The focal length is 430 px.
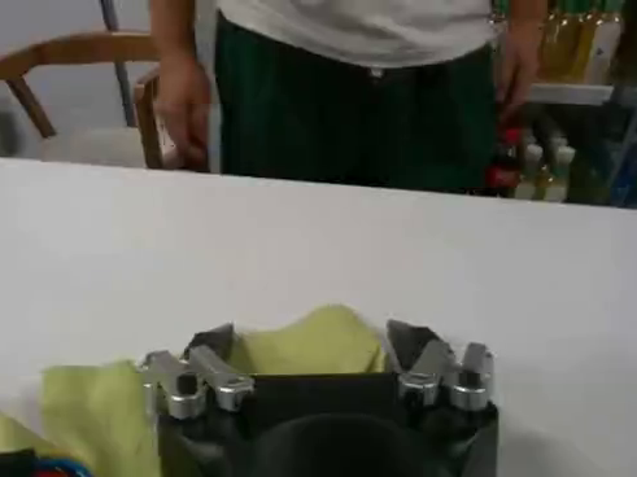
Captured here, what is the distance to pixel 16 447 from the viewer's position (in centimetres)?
16.7

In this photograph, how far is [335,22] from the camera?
52.9cm

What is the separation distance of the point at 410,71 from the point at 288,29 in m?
0.17

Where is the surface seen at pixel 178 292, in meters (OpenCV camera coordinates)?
(-0.084, 0.032, 0.253)

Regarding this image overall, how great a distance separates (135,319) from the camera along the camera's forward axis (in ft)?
0.77

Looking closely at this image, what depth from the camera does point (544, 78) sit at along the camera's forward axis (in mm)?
964

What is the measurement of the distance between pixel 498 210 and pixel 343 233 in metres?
0.13

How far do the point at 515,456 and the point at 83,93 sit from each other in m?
2.05

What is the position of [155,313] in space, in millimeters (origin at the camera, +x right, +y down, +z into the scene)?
(-93, 42, 239)

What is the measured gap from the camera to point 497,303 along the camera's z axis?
25.0 centimetres

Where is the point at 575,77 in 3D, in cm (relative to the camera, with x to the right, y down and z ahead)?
(56.0, -35.2, 95.5)

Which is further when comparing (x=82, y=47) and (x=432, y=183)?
(x=82, y=47)

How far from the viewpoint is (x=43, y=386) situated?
7.56 inches

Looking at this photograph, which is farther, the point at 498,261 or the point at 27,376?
the point at 498,261

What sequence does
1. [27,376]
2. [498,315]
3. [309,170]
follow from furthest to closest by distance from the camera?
[309,170] → [498,315] → [27,376]

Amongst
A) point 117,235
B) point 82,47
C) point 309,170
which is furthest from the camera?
point 82,47

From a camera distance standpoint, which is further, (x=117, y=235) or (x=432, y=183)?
(x=432, y=183)

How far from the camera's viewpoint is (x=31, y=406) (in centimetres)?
18.6

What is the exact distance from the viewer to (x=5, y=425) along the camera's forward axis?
0.17m

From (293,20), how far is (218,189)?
0.945ft

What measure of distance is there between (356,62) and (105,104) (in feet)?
5.20

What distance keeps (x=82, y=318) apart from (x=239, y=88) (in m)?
0.43

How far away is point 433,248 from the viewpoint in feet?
0.97
